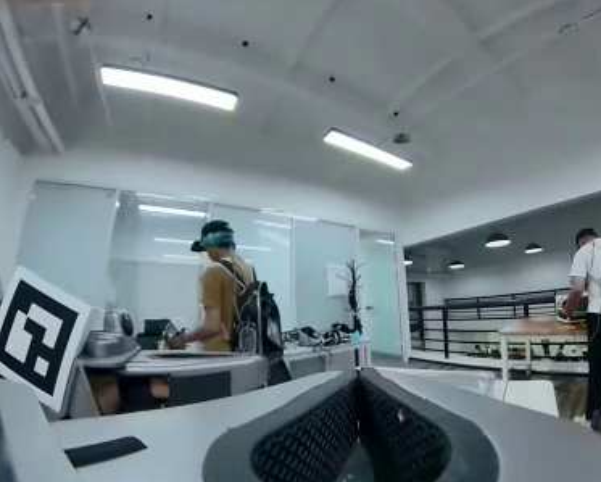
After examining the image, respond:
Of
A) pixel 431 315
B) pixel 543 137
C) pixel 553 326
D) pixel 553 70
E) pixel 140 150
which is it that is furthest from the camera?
pixel 431 315

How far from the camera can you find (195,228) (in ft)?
10.161

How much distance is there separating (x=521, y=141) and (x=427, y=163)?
5.071 feet

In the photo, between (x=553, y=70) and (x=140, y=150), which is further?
(x=140, y=150)

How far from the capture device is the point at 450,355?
3004 millimetres

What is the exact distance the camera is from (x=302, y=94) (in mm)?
2816

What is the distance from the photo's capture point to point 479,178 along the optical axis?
285.3cm

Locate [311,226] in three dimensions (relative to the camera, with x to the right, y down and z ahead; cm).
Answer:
(16.1, -21.3, 358.2)

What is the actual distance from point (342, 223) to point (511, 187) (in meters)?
2.512

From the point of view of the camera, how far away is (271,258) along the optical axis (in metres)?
3.273

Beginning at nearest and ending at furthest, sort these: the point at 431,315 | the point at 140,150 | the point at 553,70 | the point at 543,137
the point at 553,70
the point at 543,137
the point at 140,150
the point at 431,315

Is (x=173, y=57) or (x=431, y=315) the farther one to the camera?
(x=431, y=315)

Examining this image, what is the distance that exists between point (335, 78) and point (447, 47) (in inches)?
52.70

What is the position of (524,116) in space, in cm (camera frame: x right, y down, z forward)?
(284.9, -174.9, 218.1)

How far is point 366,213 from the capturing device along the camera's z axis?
3.958 m

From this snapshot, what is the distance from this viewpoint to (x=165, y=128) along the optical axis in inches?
124.63

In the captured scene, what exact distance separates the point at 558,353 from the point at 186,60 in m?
5.422

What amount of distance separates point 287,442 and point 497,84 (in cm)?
364.9

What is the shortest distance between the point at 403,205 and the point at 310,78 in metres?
2.688

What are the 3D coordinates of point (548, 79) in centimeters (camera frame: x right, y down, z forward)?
(278.4, -204.2, 164.7)

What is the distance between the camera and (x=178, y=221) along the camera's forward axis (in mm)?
3056

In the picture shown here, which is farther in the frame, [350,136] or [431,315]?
[431,315]

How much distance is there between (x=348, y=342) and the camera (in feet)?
7.264
